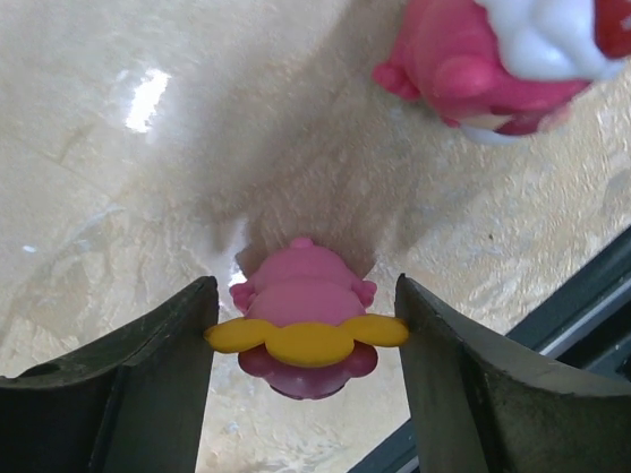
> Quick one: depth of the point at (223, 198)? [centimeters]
15 cm.
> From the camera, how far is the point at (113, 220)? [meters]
0.15 m.
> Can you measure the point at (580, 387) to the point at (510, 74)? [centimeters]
5 cm.
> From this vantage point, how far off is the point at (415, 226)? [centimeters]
15 cm.
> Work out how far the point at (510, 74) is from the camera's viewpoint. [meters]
0.07 m.
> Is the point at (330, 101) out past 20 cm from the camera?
Nope.
